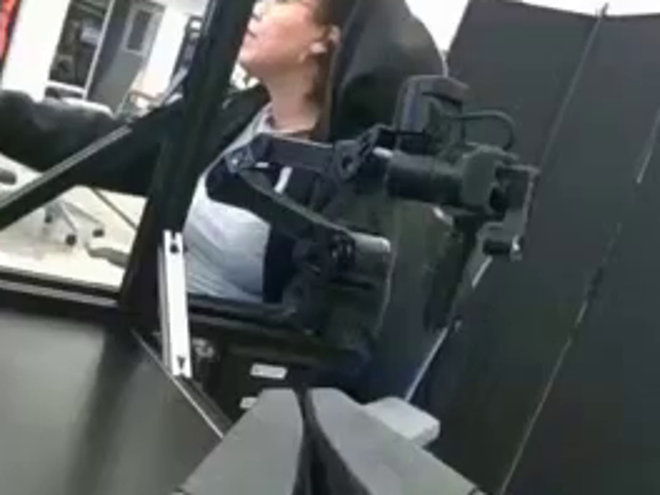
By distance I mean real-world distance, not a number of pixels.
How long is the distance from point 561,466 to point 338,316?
1701mm

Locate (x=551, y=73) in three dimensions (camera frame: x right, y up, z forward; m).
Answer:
(0.743, 0.590, 2.903)

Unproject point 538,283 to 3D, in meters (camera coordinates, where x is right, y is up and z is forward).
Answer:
(0.651, -0.118, 2.669)

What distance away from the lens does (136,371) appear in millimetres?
688

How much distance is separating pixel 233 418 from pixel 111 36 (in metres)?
3.758

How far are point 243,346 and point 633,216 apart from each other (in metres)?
1.869

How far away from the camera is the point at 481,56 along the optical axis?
3.221m

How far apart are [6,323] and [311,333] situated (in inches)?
14.62

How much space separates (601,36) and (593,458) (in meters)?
1.352

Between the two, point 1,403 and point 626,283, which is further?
point 626,283

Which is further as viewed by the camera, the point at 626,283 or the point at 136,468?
the point at 626,283

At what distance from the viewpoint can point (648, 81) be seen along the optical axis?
2.571 meters

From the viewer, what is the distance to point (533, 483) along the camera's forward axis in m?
2.469

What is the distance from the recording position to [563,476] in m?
2.395

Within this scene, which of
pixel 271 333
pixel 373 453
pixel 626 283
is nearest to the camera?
pixel 373 453

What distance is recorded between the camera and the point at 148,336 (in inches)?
31.09

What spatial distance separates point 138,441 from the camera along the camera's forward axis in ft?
1.845

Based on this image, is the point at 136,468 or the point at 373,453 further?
the point at 136,468

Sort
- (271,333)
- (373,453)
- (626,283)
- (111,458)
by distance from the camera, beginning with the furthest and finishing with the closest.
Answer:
(626,283) → (271,333) → (111,458) → (373,453)

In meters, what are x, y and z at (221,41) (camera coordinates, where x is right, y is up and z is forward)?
(-0.104, 0.193, 0.762)

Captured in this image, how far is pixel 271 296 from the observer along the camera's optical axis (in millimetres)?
990

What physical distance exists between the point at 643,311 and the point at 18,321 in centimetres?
202.0

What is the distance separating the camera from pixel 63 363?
0.649 meters
